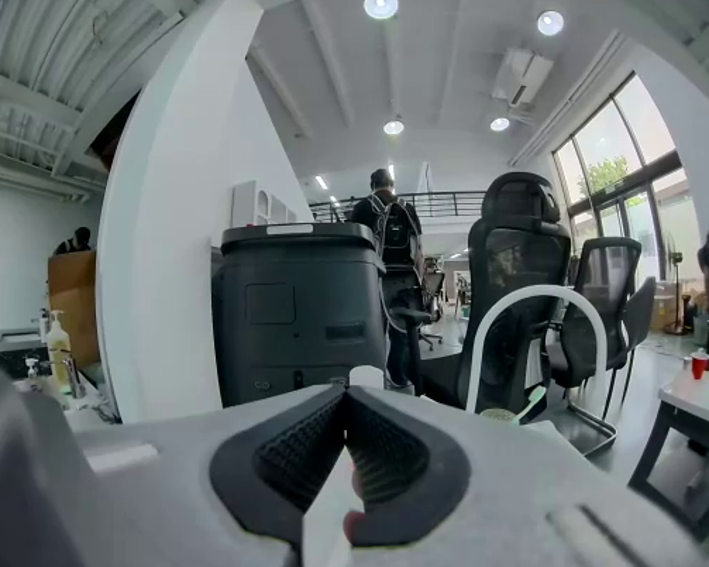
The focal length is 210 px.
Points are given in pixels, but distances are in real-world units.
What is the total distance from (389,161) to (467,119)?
245.0cm

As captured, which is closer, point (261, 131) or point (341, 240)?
point (341, 240)

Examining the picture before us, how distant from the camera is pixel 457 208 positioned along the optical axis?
215.47 inches

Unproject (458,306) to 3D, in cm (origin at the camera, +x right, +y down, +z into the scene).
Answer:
(257.3, 57.5, 496.9)

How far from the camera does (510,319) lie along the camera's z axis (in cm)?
58.1

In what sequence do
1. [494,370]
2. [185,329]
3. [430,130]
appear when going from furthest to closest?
[430,130]
[494,370]
[185,329]

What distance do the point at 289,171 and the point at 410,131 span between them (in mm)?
4037

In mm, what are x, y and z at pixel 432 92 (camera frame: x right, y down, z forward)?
(1862, -4540, 3913)

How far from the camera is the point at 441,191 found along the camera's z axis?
5.717m

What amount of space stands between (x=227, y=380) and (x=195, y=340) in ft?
0.647

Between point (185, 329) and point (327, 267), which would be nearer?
point (185, 329)

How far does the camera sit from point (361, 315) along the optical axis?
653 mm

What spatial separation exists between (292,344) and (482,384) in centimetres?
62.6

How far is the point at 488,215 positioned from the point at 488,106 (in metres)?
6.104

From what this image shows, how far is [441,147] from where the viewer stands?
16.967 ft

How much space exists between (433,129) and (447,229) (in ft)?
9.380

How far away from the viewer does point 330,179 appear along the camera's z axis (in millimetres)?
6025

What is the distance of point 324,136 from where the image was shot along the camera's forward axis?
5.370 meters

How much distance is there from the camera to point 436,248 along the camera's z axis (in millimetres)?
6140

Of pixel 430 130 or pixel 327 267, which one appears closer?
pixel 327 267

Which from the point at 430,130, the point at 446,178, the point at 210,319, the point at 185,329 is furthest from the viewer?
the point at 446,178

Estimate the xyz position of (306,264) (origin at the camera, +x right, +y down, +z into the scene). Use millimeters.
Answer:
(-142, -57, 624)

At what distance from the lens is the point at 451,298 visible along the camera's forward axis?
579.2 centimetres
